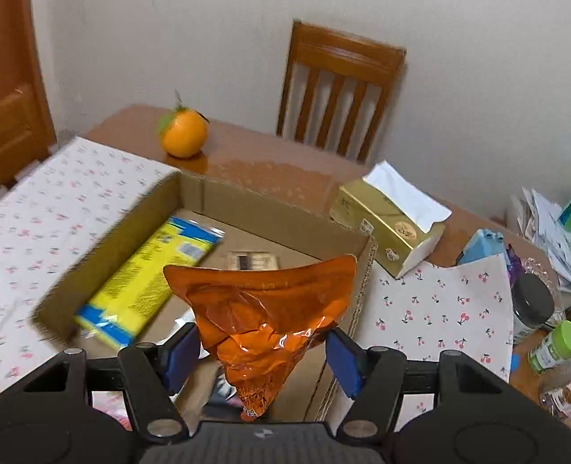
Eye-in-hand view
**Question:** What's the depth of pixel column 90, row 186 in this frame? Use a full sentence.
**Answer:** Relative to the camera, pixel column 90, row 186 sits at a depth of 44.7 centimetres.

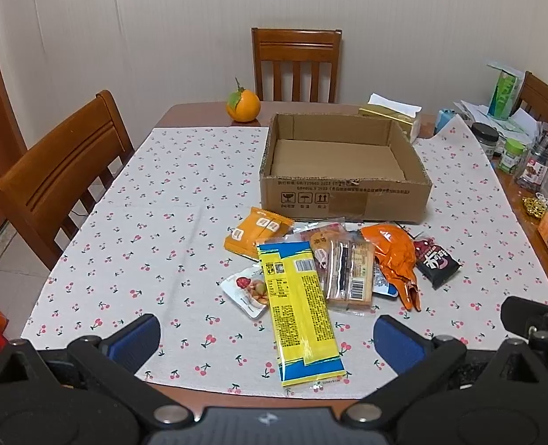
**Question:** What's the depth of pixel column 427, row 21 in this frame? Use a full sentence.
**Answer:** Relative to the camera, pixel column 427, row 21 sits at a depth of 117.4 centimetres.

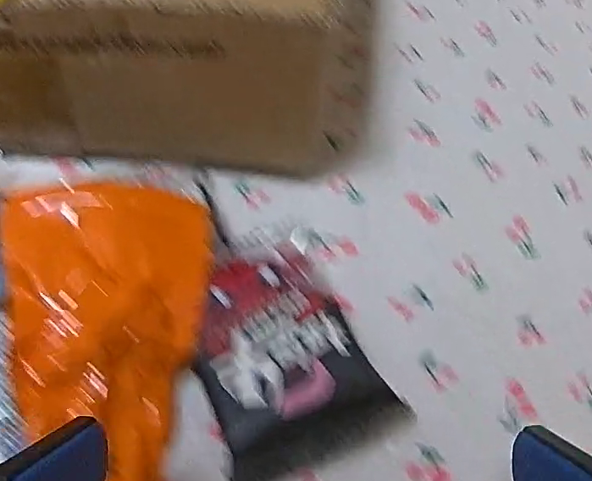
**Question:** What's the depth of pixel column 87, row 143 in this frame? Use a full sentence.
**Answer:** Relative to the camera, pixel column 87, row 143 sits at a depth of 24.8 centimetres.

